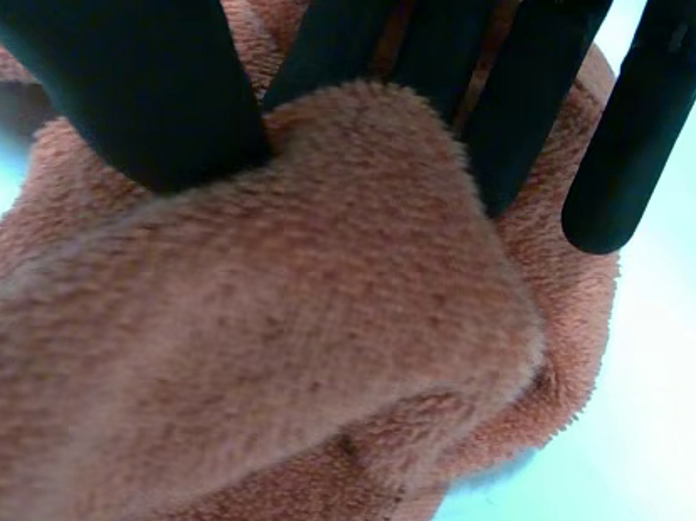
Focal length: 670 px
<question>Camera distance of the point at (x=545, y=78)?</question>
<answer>~12.4 centimeters</answer>
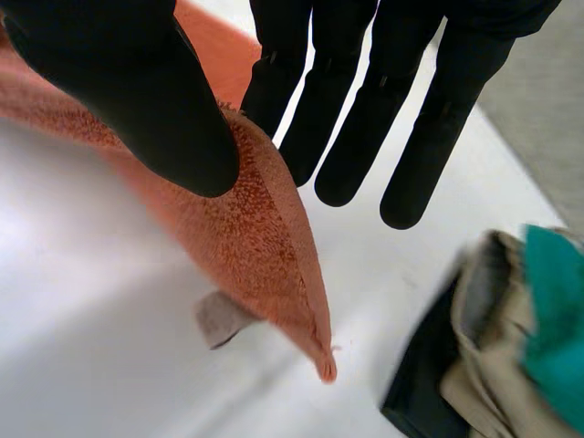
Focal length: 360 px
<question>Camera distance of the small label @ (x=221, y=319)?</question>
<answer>~26.6 centimeters</answer>
